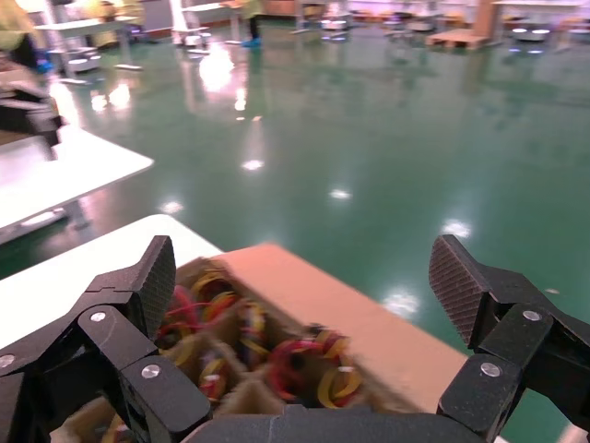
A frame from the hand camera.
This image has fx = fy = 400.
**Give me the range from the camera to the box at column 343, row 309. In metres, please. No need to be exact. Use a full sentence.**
The distance between the lens and the box at column 343, row 309 is 0.5 m.

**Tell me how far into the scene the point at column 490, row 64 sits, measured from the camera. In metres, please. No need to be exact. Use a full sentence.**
The point at column 490, row 64 is at a depth of 5.3 m.

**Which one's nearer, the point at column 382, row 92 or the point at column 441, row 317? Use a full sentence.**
Looking at the point at column 382, row 92 and the point at column 441, row 317, what sits nearer the lens is the point at column 441, row 317.

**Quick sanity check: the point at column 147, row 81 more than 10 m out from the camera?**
No.

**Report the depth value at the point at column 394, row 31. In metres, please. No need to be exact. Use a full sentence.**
The distance between the lens and the point at column 394, row 31 is 6.8 m.

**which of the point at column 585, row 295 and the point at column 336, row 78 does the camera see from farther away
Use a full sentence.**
Comparing the point at column 585, row 295 with the point at column 336, row 78, the object at greater depth is the point at column 336, row 78.

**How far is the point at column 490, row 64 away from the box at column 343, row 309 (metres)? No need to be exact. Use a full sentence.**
The distance from the point at column 490, row 64 to the box at column 343, row 309 is 5.7 m.

